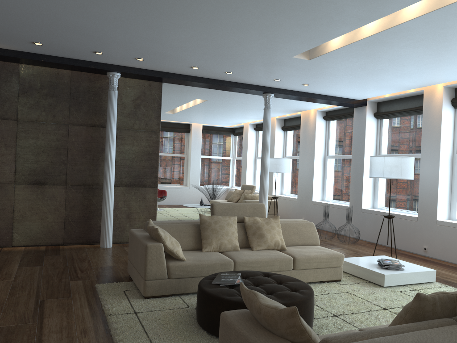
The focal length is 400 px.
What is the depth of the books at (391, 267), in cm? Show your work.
Endpoints: (379, 265), (400, 268)
Actual span: about 28.7 cm
Span in the image = sqrt((400 - 379)^2 + (268 - 265)^2) = 21 px
Depth = focal length * actual span / span in the image = 400 * 28.7 / 21 = 546.7 cm
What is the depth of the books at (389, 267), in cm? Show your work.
Endpoints: (378, 264), (404, 269)
Actual span: about 35.4 cm
Span in the image = sqrt((404 - 378)^2 + (269 - 264)^2) = 26 px
Depth = focal length * actual span / span in the image = 400 * 35.4 / 26 = 544.6 cm
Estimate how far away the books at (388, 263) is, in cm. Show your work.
Endpoints: (377, 261), (400, 263)
Actual span: about 31.1 cm
Span in the image = sqrt((400 - 377)^2 + (263 - 261)^2) = 23 px
Depth = focal length * actual span / span in the image = 400 * 31.1 / 23 = 540.9 cm
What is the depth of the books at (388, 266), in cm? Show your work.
Endpoints: (378, 264), (403, 269)
Actual span: about 33.6 cm
Span in the image = sqrt((403 - 378)^2 + (269 - 264)^2) = 25 px
Depth = focal length * actual span / span in the image = 400 * 33.6 / 25 = 537.6 cm
